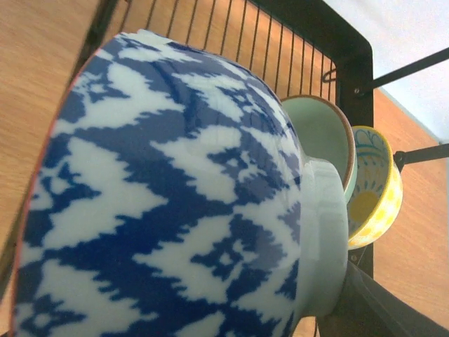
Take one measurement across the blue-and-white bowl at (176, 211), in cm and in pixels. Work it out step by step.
True span ~ 5.6 cm
Opposite edges: (32, 183), (299, 183)
Span in the image = 299 - 32 = 267 px
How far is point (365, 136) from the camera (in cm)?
24.2
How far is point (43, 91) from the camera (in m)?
0.197
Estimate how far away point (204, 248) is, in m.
0.051
